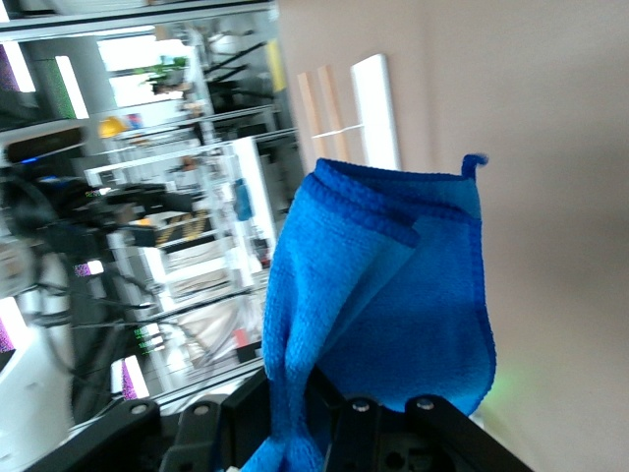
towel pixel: column 382, row 315
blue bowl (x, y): not found
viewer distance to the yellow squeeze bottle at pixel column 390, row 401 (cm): no yellow squeeze bottle in view
